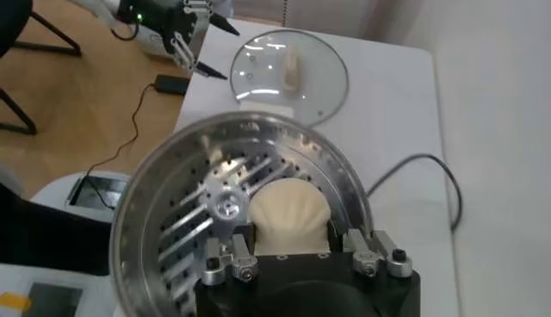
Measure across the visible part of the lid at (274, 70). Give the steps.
True span ≈ 27.9 cm
Edge pixels: (234, 61), (347, 89)
Span in pixels = √((347 − 234)² + (89 − 61)²) = 116 px
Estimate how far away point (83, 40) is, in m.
1.68
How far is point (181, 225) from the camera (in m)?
0.39
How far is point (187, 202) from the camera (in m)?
0.40
